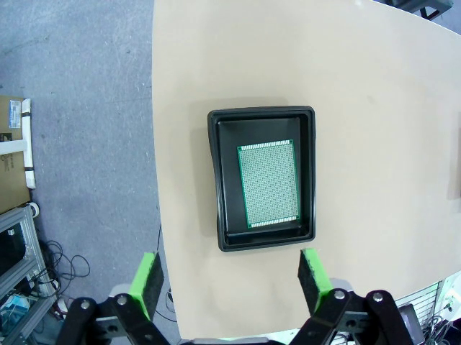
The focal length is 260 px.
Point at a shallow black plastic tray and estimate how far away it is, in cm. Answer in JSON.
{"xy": [261, 114], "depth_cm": 31.8}
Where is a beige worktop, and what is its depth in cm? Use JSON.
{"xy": [374, 108], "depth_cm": 36.3}
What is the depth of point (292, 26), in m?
0.329
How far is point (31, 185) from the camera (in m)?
1.113
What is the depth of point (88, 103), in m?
1.110
